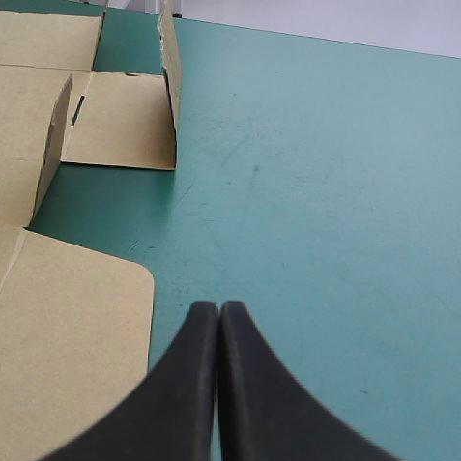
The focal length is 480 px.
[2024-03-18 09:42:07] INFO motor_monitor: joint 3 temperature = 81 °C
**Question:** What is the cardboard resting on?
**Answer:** A green surface.

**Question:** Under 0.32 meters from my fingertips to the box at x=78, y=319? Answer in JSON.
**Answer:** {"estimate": true}

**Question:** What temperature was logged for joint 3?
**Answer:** The logged temperature for joint 3 was 81 °C.

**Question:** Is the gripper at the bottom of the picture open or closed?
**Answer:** It looks closed.

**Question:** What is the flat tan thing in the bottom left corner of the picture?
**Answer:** It is a piece of cardboard that looks like a box flap.

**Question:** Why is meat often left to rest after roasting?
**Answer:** Resting lets the juices settle back through the meat so fewer run out when it is cut.

